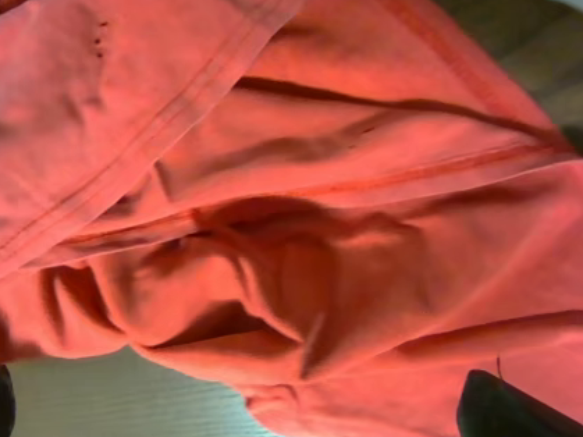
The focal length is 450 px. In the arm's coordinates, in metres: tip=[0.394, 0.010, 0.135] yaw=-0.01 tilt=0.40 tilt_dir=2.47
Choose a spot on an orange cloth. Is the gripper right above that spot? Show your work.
Orange cloth: at (235, 180)
Where the gripper would land: (316, 277)
Error right in the image: about -0.036 m
Error up in the image: about 0.041 m
Image right, in the arm's axes = (cos(yaw), sin(yaw)) = (cos(-0.01), sin(-0.01)) = (1.000, -0.010)
Image up, in the arm's axes = (-sin(yaw), cos(yaw)) = (0.010, 1.000)
Move = error right * image right + error up * image up = -0.036 * (1.000, -0.010) + 0.041 * (0.010, 1.000) = (-0.036, 0.041) m
Target = tip + move = (0.394, 0.010) + (-0.036, 0.041) = (0.358, 0.051) m
Distance to move = sqrt((-0.036)^2 + 0.041^2) = 0.055 m
Lined up (within 0.02 m)? 0.055 >= 0.02, so no
